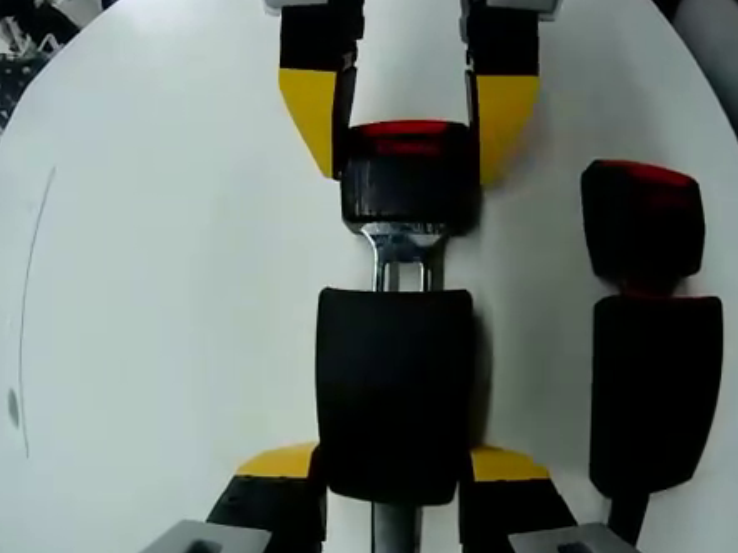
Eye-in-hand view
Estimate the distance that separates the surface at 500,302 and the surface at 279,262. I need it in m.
0.097 m.
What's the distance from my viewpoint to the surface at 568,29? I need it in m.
0.152 m.
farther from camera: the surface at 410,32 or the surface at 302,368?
The surface at 410,32.
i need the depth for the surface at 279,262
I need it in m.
0.156 m.
